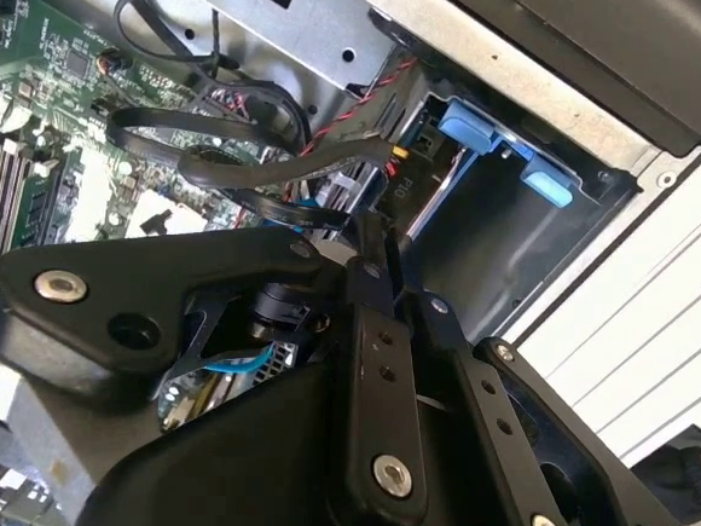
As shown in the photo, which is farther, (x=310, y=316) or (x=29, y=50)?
(x=29, y=50)

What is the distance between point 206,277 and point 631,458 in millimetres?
466

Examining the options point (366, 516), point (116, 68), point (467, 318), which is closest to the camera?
point (366, 516)

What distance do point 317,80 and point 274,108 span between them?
0.030m

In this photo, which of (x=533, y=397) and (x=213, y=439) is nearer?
(x=213, y=439)

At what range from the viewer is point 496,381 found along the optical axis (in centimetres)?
9.9

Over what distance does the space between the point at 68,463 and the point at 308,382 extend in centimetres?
3.8

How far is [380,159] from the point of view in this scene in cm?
15.3

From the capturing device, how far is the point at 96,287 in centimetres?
7.4

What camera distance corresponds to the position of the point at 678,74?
120 millimetres

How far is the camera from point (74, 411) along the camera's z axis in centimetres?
6.6

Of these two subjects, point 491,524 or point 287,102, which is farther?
point 287,102

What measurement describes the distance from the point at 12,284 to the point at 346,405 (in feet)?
0.169

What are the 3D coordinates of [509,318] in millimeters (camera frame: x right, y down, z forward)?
(57, 20, 172)

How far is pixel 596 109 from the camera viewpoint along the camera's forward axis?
0.416ft

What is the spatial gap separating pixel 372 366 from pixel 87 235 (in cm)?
31.8

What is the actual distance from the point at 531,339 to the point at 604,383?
7.6cm

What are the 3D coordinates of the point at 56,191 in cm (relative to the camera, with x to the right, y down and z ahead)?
(-19.7, -4.8, 32.2)

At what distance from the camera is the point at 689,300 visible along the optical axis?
0.334m

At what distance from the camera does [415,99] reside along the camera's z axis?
0.514 ft

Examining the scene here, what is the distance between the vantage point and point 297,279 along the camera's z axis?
109mm

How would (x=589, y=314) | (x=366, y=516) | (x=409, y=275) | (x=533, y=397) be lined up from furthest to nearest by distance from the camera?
(x=589, y=314), (x=409, y=275), (x=533, y=397), (x=366, y=516)

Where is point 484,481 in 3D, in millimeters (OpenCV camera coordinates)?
(21, 35, 75)
